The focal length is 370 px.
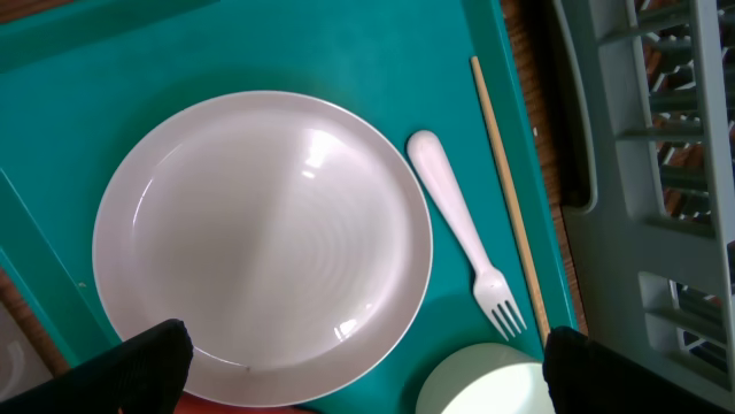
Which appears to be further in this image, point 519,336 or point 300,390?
point 519,336

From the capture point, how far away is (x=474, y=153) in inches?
9.56

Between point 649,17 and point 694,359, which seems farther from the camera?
point 694,359

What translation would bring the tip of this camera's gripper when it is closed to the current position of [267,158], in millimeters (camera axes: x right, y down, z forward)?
(-57, -63, 119)

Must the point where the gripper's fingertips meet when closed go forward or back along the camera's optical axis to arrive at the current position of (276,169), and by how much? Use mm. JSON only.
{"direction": "forward", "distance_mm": 122}

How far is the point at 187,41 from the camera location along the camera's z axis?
0.656 ft

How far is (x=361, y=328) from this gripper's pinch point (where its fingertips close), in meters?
0.158

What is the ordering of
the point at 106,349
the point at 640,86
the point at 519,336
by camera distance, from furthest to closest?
1. the point at 519,336
2. the point at 106,349
3. the point at 640,86

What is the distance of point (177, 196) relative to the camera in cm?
20.8

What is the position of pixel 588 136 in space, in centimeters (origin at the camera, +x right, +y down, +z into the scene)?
(13.0, -4.3, 21.9)

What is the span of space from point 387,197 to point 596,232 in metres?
0.144

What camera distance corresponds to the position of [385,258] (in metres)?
0.240

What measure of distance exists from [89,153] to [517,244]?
0.883 ft

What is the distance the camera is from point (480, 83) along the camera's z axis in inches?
9.16

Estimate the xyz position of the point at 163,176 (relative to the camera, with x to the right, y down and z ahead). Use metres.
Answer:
(-0.112, -0.017, 0.203)

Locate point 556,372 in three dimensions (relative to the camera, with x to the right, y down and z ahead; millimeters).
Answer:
(46, 40, 90)

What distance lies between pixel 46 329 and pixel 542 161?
1.037ft

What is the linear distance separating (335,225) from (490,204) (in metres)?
0.106

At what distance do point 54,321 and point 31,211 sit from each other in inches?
2.41

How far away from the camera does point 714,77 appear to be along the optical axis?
15.4 centimetres

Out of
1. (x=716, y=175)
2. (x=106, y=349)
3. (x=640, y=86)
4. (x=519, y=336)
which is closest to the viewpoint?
(x=716, y=175)

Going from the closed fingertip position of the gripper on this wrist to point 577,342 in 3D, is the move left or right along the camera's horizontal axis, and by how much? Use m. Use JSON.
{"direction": "right", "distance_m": 0.048}

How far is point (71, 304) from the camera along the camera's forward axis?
209mm

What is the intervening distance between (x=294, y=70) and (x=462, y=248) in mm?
156

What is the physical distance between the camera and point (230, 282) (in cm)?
22.6

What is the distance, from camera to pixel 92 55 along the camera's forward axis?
0.193 metres

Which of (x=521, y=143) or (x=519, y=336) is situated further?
(x=519, y=336)
